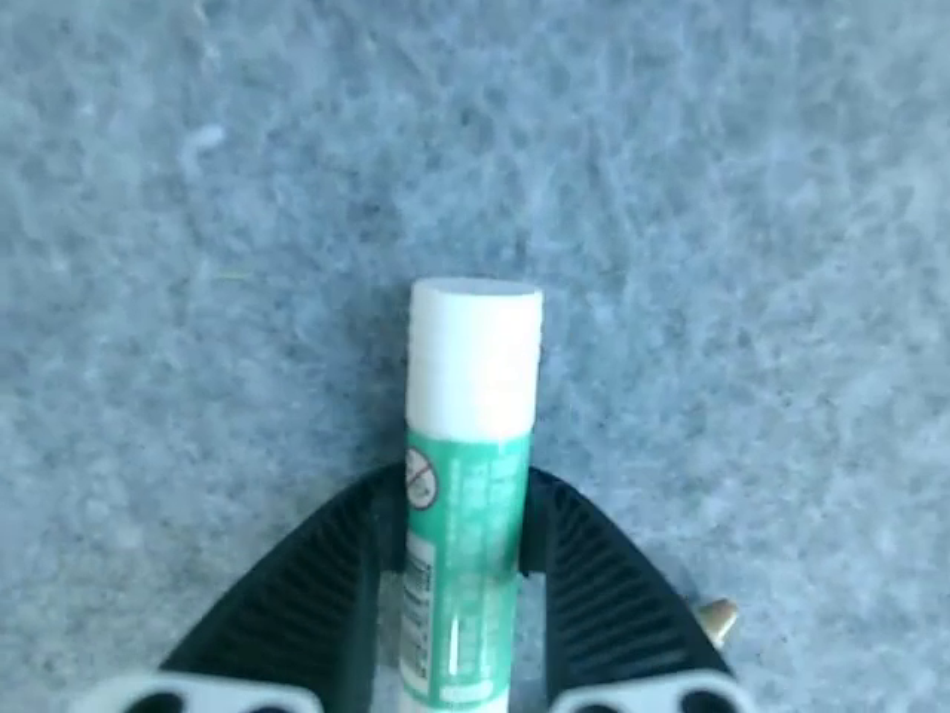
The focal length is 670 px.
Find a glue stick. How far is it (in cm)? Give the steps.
Pixel: (472, 386)
Edge pixels: (407, 494), (523, 498)
Span in the image = √((523 − 407)² + (498 − 494)²) = 116 px
Real span ≈ 1.8 cm
Distance = focal length × real span / span in the image = 670 × 1.8 / 116 = 10.4 cm
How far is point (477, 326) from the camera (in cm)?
9.3
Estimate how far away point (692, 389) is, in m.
0.115
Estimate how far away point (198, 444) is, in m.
0.117
